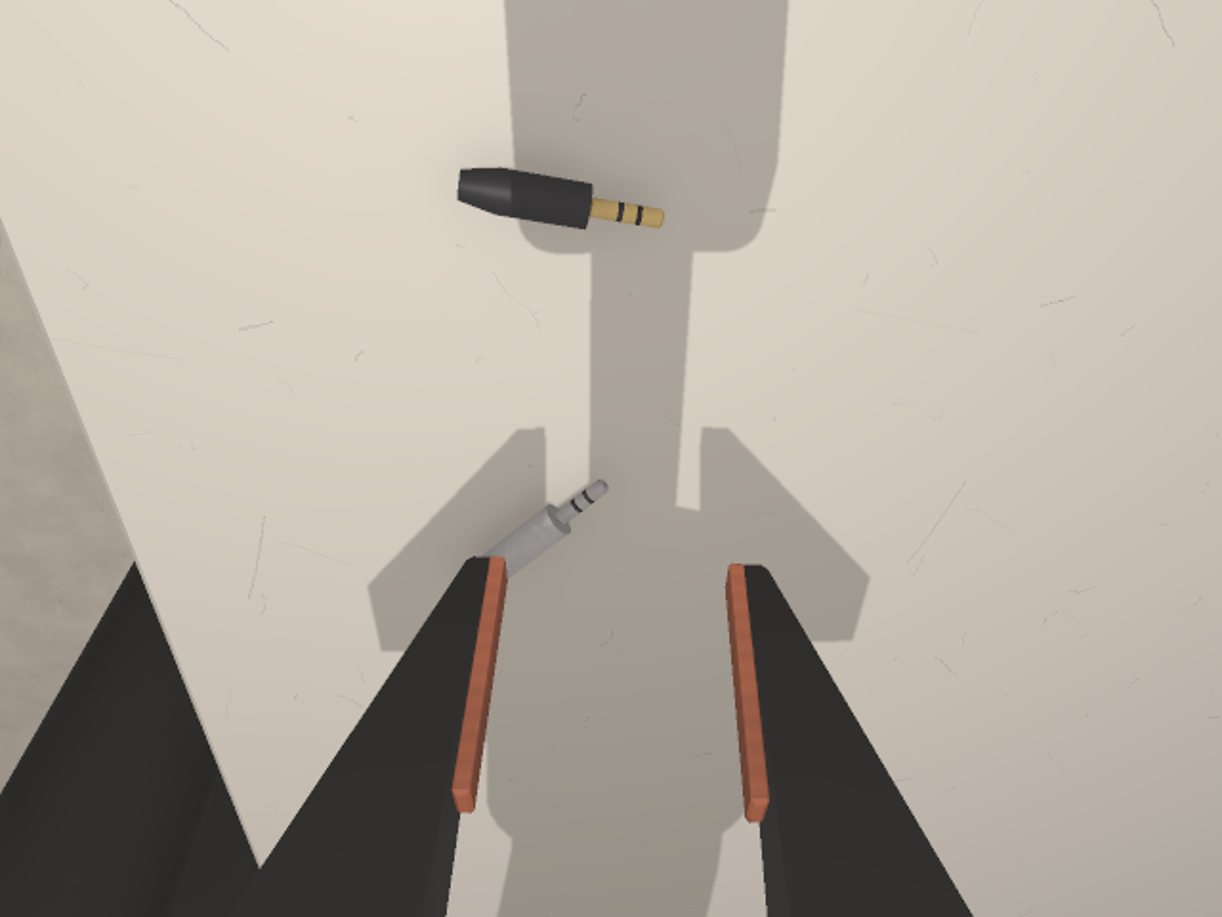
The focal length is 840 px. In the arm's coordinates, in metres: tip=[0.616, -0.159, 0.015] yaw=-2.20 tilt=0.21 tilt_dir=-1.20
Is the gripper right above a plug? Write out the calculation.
Plug: at (547, 199)
Going straight down, the gripper lands at: (584, 352)
Gap right in the image ≈ -0.008 m
Gap up in the image ≈ 0.034 m
Image right, in the arm's axes = (cos(yaw), sin(yaw)) = (cos(-2.20), sin(-2.20)) = (-0.589, -0.808)
Image up, in the arm's axes = (-sin(yaw), cos(yaw)) = (0.808, -0.589)
Move = gap right × image right + gap up × image up = -0.008 × (-0.589, -0.808) + 0.034 × (0.808, -0.589) = (0.032, -0.014) m
New position = tip + move = (0.616, -0.159) + (0.032, -0.014) = (0.648, -0.173) m
Length of the move = √(0.032² + (-0.014)²) = 0.035 m
Lined up (within 0.02 m)? 0.035 ≥ 0.02, so no
